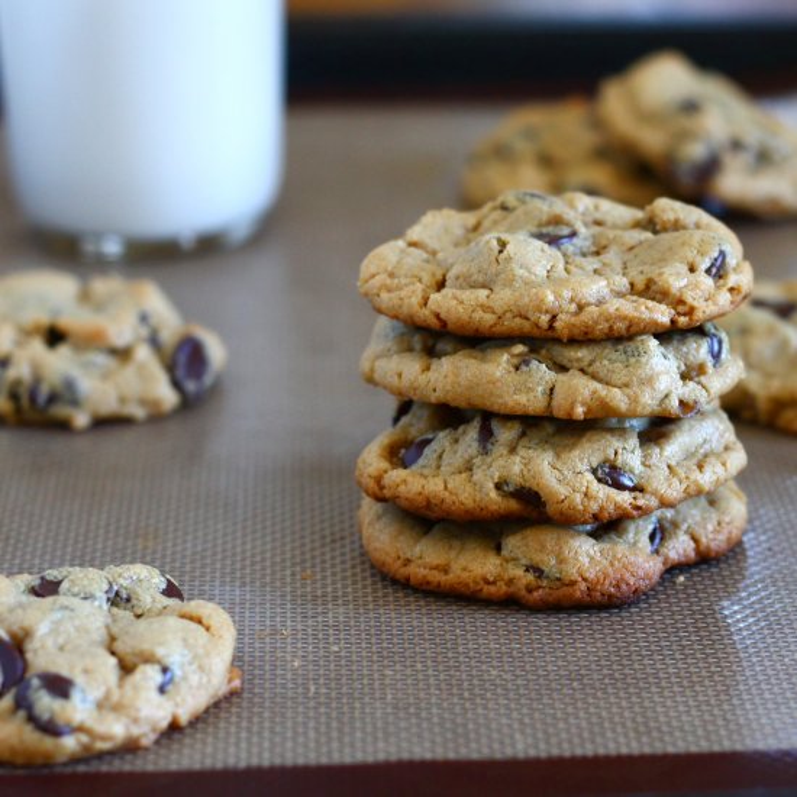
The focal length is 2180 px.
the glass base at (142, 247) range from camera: 53.9 centimetres
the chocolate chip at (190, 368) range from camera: 46.6 centimetres
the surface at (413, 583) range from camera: 38.7 centimetres
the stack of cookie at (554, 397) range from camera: 37.1 centimetres
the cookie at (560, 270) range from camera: 37.9 centimetres
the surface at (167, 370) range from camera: 46.5 centimetres
